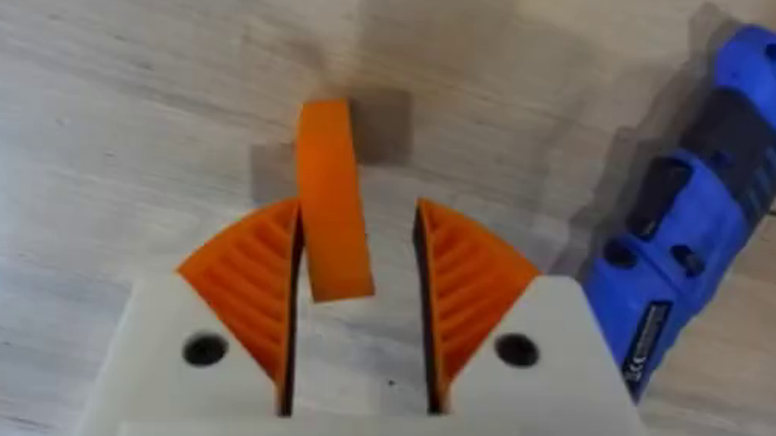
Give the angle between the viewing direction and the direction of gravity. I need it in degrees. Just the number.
26
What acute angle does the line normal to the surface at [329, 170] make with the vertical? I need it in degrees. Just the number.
67
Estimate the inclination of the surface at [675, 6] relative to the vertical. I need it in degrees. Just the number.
90
